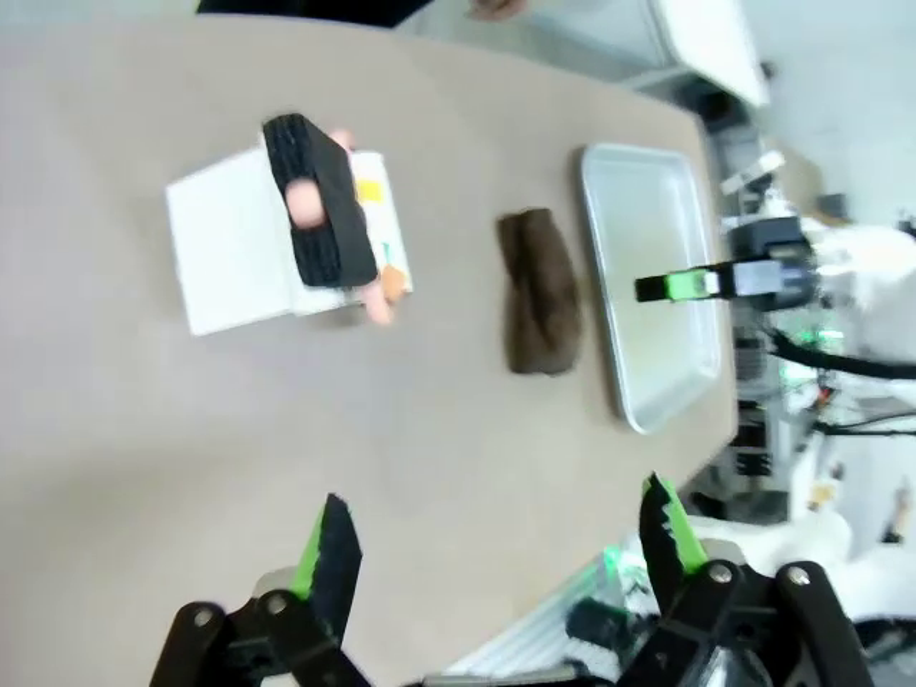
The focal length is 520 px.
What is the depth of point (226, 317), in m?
0.299
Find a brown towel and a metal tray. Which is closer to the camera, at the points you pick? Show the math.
Brown towel: pixel (546, 311), depth ≈ 48.5 cm
Metal tray: pixel (644, 208), depth ≈ 68.2 cm
Depths: 48.5 < 68.2
Answer: brown towel
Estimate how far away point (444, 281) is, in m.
0.449
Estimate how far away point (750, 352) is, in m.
2.123
